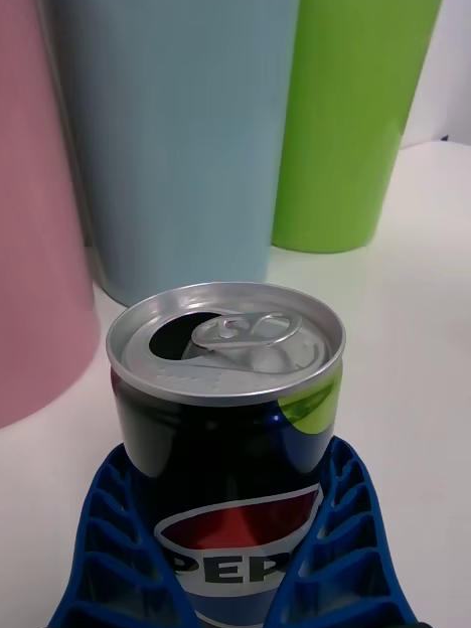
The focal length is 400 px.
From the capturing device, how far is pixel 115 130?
221 mm

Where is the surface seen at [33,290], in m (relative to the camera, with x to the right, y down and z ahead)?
(-0.101, -0.012, 0.197)

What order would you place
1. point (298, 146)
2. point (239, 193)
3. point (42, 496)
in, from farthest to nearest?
point (298, 146) > point (239, 193) > point (42, 496)

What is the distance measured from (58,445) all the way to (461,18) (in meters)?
0.789

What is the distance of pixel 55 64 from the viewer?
0.218m

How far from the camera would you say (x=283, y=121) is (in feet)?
0.862

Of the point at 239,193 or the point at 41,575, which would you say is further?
the point at 239,193

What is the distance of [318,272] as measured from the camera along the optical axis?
363 mm

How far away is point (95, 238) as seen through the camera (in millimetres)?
289

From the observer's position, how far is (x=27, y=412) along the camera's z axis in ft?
0.739

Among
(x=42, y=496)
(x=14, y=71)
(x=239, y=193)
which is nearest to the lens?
(x=14, y=71)

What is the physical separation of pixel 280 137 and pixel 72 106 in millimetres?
131

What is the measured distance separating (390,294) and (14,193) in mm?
286

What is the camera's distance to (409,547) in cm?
17.4

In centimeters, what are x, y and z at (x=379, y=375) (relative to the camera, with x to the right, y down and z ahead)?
(9.5, 4.1, 26.1)

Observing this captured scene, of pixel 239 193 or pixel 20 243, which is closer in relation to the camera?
pixel 20 243

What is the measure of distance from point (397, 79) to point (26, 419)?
0.354 meters

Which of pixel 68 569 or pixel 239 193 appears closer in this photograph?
pixel 68 569

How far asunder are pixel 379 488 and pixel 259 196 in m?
0.192

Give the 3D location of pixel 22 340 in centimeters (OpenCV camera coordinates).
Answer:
(-11.0, 1.4, 20.3)

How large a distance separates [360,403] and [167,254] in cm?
15.7

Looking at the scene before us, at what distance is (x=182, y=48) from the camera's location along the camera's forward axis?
0.195m

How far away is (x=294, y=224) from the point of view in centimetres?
37.1
